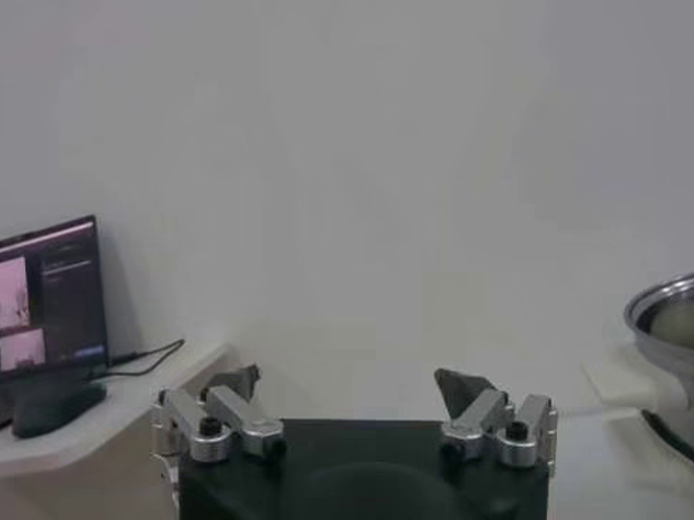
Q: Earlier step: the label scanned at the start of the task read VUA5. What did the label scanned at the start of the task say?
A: The label read VUA5.
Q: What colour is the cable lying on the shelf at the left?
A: The cable is black.
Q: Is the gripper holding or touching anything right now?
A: No, its jaws are open and nothing is between them.
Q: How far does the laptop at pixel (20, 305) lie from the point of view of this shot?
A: Somewhere near 30.3 inches.
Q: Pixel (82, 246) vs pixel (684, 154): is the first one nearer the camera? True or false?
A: false
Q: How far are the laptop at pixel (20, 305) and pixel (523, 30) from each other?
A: Best guess: 35.2 inches.
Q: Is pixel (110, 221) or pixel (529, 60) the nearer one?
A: Pixel (529, 60) is closer.
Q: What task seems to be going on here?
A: Unclear, perhaps about to pick something up
